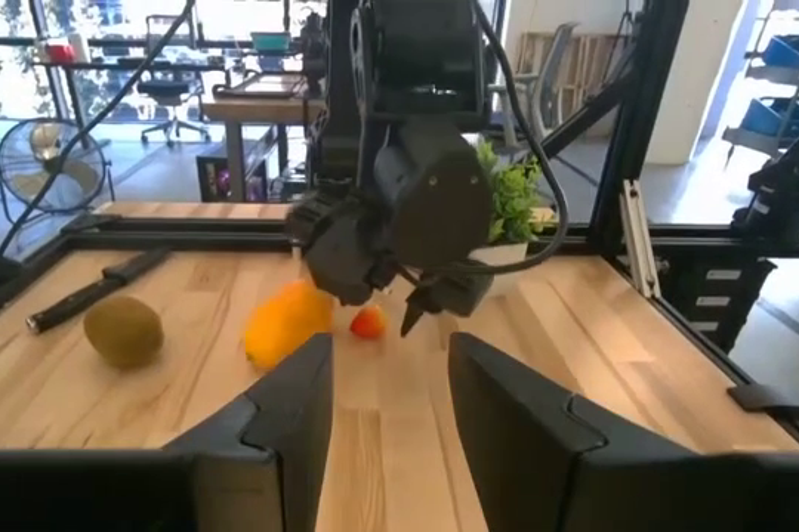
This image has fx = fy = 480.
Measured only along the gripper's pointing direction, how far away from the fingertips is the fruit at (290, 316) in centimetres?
29.4 cm.
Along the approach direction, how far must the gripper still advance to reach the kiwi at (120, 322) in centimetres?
27.6 cm.
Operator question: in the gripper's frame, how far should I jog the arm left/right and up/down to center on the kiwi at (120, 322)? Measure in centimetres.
Left by 21.4 cm and down by 12.8 cm.
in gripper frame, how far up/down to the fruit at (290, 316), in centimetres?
Down by 13.1 cm.
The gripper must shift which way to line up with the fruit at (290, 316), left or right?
Left.
